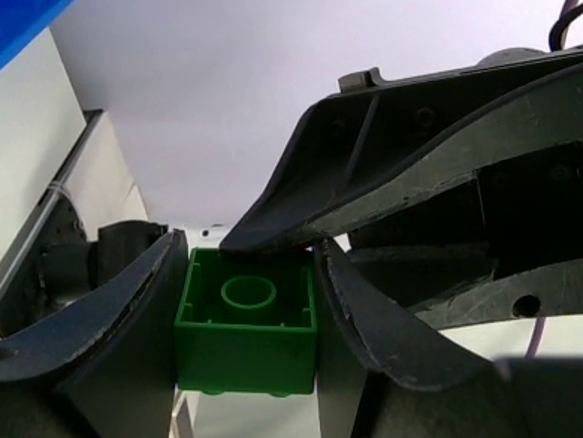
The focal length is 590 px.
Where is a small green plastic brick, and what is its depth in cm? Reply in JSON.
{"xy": [245, 326], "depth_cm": 12.0}
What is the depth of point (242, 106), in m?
0.841
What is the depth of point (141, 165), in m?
0.900
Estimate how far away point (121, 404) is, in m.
0.082
